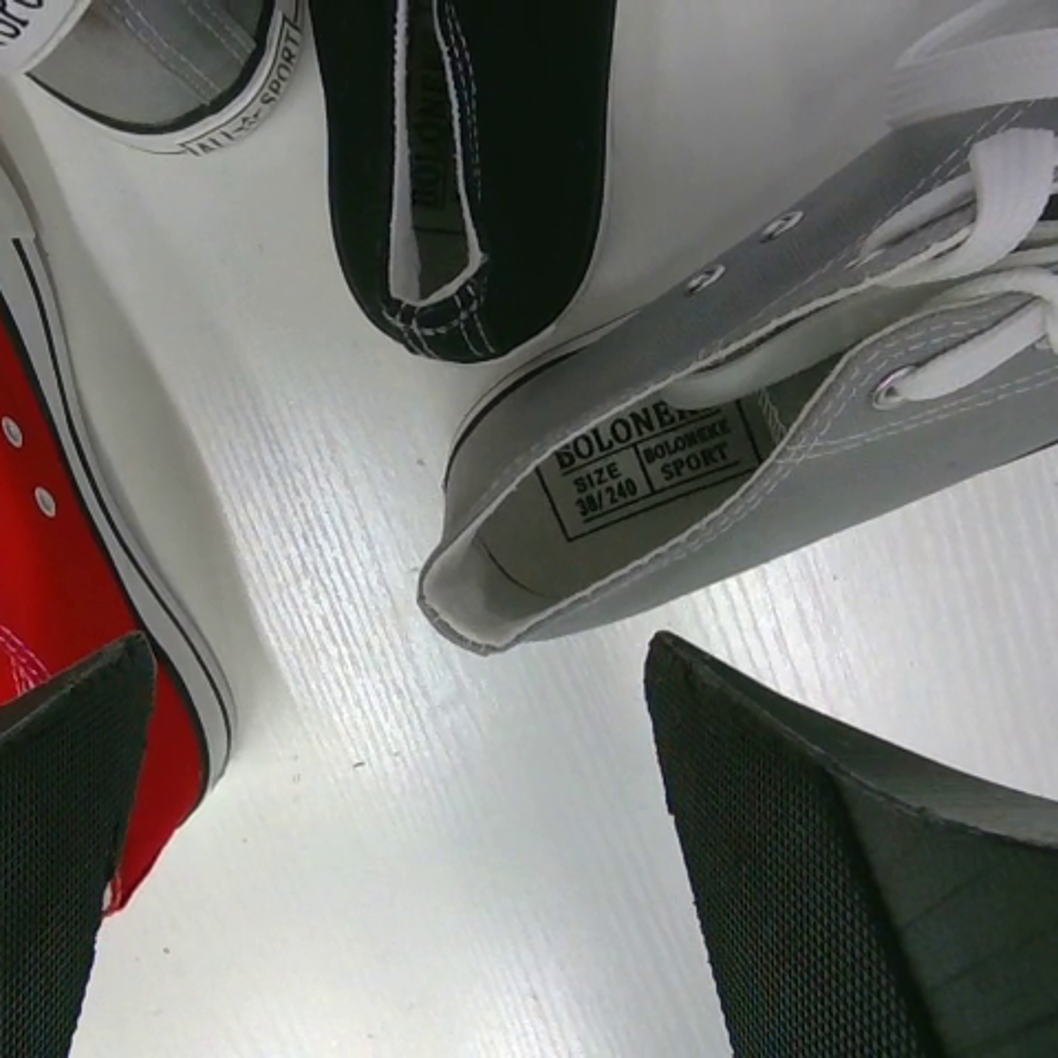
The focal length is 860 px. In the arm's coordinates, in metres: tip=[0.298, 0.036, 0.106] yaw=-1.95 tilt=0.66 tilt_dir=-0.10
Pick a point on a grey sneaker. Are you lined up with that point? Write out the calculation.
Grey sneaker: at (907, 336)
Going straight down, the gripper lands at: (415, 617)
Gap right in the picture ~ 0.083 m
Gap up in the picture ~ 0.052 m
Picture right, in the arm's axes = (cos(yaw), sin(yaw)) = (cos(-1.95), sin(-1.95)) = (-0.370, -0.929)
Picture up, in the arm's axes = (-sin(yaw), cos(yaw)) = (0.929, -0.370)
Move = gap right * picture right + gap up * picture up = 0.083 * (-0.370, -0.929) + 0.052 * (0.929, -0.370) = (0.018, -0.096) m
New position = tip + move = (0.298, 0.036) + (0.018, -0.096) = (0.316, -0.060) m
Length of the move = sqrt(0.018**2 + (-0.096)**2) = 0.098 m
Lined up (within 0.02 m)? 0.098 >= 0.02, so no
